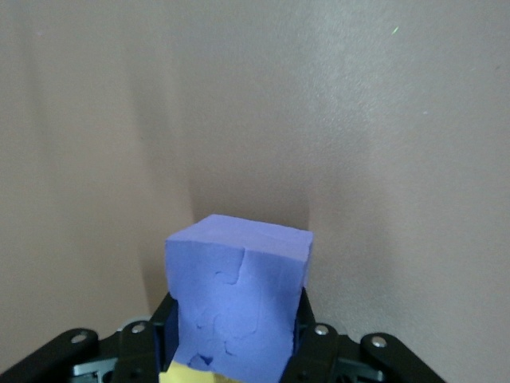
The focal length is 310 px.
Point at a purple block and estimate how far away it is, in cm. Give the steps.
Position in the image: (237, 271)
Edge pixels: (169, 287), (296, 309)
Span in pixels = √((296 − 169)² + (309 − 287)²) = 129 px
Real span ≈ 5.7 cm
Distance from the camera = focal length × real span / span in pixels = 310 × 5.7 / 129 = 13.7 cm
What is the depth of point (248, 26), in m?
0.186
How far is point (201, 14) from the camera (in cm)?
19.1
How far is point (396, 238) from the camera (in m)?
0.183
